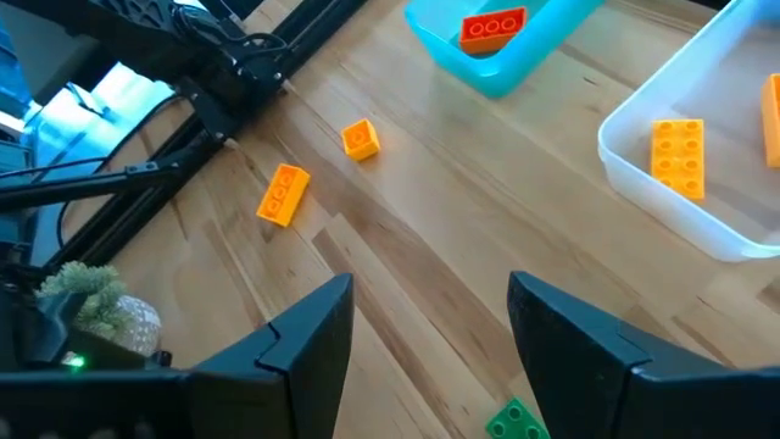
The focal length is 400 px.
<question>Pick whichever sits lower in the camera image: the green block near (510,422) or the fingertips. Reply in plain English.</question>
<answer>The green block near (510,422) is lower in the camera image.</answer>
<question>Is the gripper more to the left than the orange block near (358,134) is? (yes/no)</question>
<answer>No</answer>
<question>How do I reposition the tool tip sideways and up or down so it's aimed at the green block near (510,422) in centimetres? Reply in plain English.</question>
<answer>Move 6.7 cm to the right and 17.1 cm down.</answer>
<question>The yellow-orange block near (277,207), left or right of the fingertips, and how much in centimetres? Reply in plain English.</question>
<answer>Should be 14.1 cm to the left.</answer>
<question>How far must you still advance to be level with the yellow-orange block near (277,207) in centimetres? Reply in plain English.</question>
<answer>30.9 cm more.</answer>
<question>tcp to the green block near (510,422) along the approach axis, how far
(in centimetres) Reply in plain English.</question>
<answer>Looks like 11.0 cm.</answer>
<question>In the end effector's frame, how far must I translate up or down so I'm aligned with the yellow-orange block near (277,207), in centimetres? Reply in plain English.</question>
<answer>The up/down offset of the yellow-orange block near (277,207) from the tool axis, in the gripper frame, is 8.2 cm down.</answer>
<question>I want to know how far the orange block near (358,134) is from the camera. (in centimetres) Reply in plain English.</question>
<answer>It's roughly 41.9 cm from the lens.</answer>
